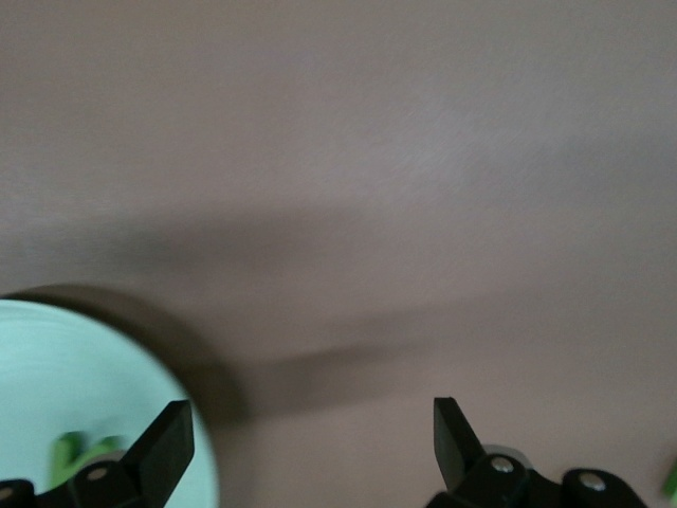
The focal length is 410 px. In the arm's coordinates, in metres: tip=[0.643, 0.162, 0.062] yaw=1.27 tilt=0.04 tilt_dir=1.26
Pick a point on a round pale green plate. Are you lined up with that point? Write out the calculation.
Round pale green plate: at (74, 375)
Where the gripper would land: (315, 348)
Error right in the picture ≈ -0.130 m
Error up in the picture ≈ -0.009 m
Picture right, in the arm's axes = (cos(yaw), sin(yaw)) = (cos(1.27), sin(1.27)) = (0.296, 0.955)
Picture up, in the arm's axes = (-sin(yaw), cos(yaw)) = (-0.955, 0.296)
Move = error right × picture right + error up × picture up = -0.130 × (0.296, 0.955) + (-0.009) × (-0.955, 0.296) = (-0.030, -0.127) m
Target = tip + move = (0.643, 0.162) + (-0.030, -0.127) = (0.613, 0.035) m
Length of the move = √((-0.030)² + (-0.127)²) = 0.130 m
Lined up (within 0.02 m)? 0.130 ≥ 0.02, so no
